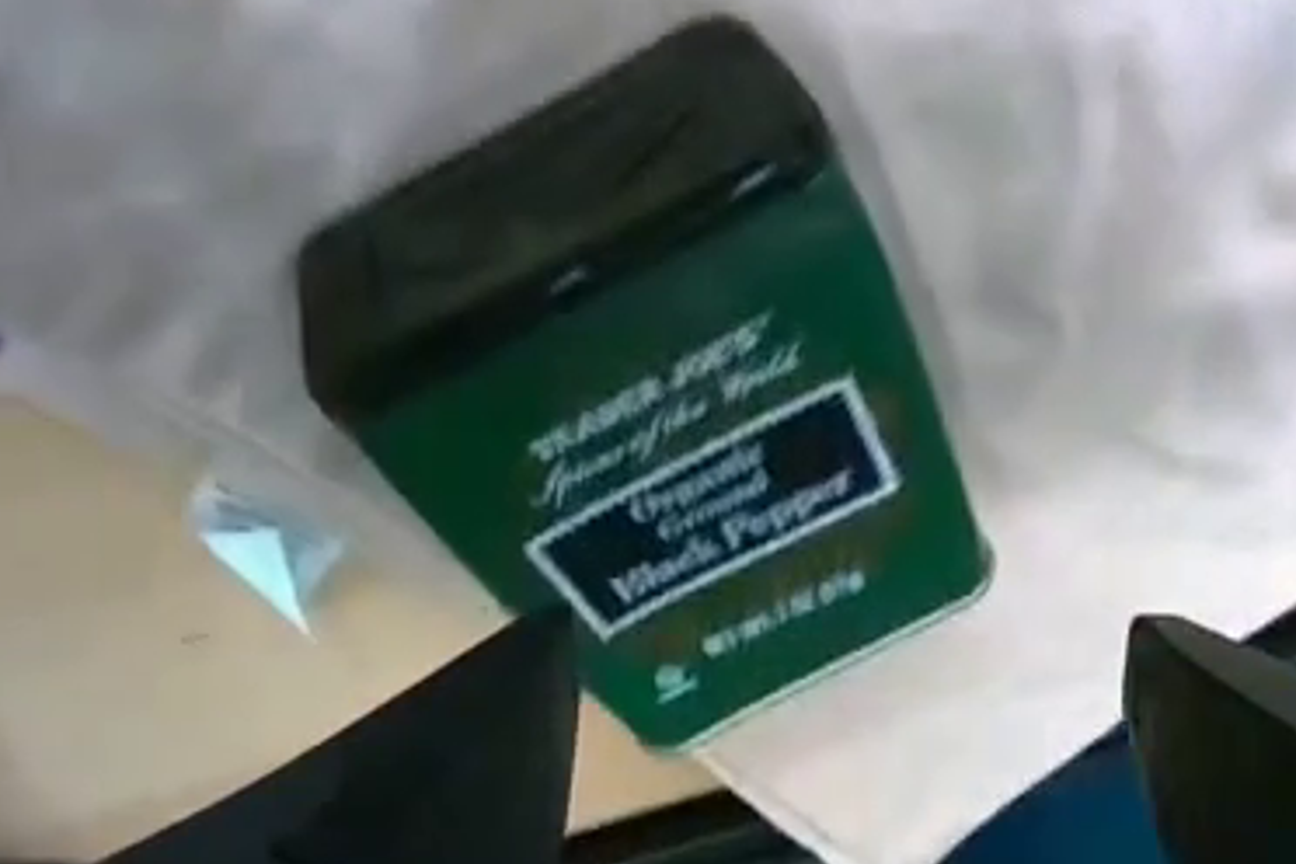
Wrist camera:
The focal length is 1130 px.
Question: Judging by the image, how wide do you think the green pepper tin is? Use a full sentence.
Answer: The breadth of the green pepper tin is about 5.8 cm.

Question: How far does the camera sit from the green pepper tin? Use a full sentence.
Answer: The camera sees the green pepper tin at a depth of 12.0 cm.

